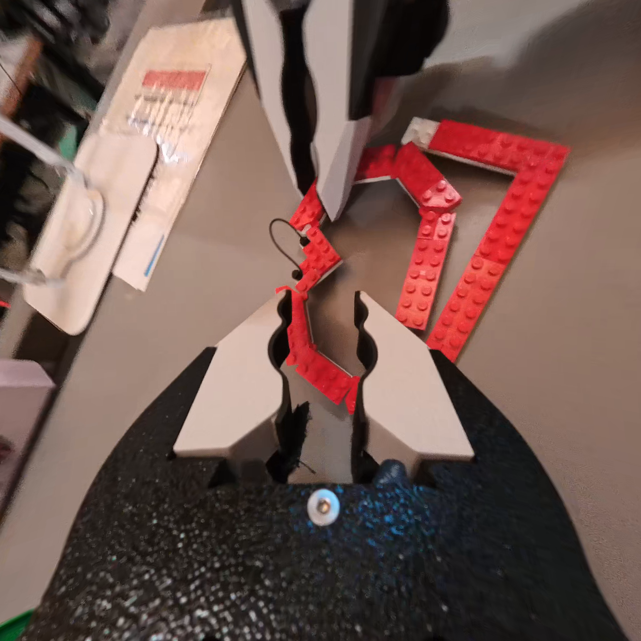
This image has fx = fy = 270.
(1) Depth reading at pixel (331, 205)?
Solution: 16.4 cm
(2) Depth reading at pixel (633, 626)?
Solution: 10.0 cm
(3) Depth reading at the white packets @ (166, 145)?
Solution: 28.0 cm
